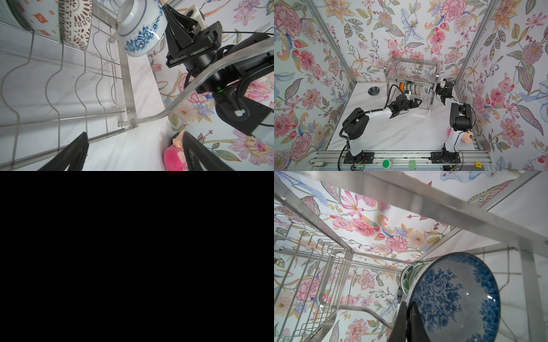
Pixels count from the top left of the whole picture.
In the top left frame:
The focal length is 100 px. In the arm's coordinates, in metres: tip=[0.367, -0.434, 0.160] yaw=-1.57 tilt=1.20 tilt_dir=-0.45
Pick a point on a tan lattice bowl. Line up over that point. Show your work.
Tan lattice bowl: pixel (75, 26)
Going straight down, the gripper lands at: (74, 141)
Error right in the picture ≈ -0.075 m
Error up in the picture ≈ 0.134 m
Picture right, in the arm's axes = (cos(yaw), sin(yaw)) = (cos(-1.57), sin(-1.57)) = (0.001, -1.000)
Picture up, in the arm's axes = (-sin(yaw), cos(yaw)) = (1.000, 0.001)
Move = error right * picture right + error up * picture up = -0.075 * (0.001, -1.000) + 0.134 * (1.000, 0.001) = (0.134, 0.075) m
Target = tip + move = (0.367, -0.434) + (0.134, 0.075) = (0.501, -0.359) m
Length of the move = sqrt(0.134^2 + 0.075^2) = 0.154 m
Lined up to begin with (within 0.02 m)? 0.154 >= 0.02, so no
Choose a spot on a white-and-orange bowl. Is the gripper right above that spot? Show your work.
White-and-orange bowl: pixel (38, 17)
Going straight down, the gripper lands at: (74, 141)
Error right in the picture ≈ -0.109 m
Error up in the picture ≈ 0.119 m
Picture right, in the arm's axes = (cos(yaw), sin(yaw)) = (cos(-1.57), sin(-1.57)) = (0.001, -1.000)
Picture up, in the arm's axes = (-sin(yaw), cos(yaw)) = (1.000, 0.001)
Move = error right * picture right + error up * picture up = -0.109 * (0.001, -1.000) + 0.119 * (1.000, 0.001) = (0.119, 0.109) m
Target = tip + move = (0.367, -0.434) + (0.119, 0.109) = (0.486, -0.325) m
Length of the move = sqrt(0.119^2 + 0.109^2) = 0.161 m
Lined up (within 0.02 m)? 0.161 >= 0.02, so no
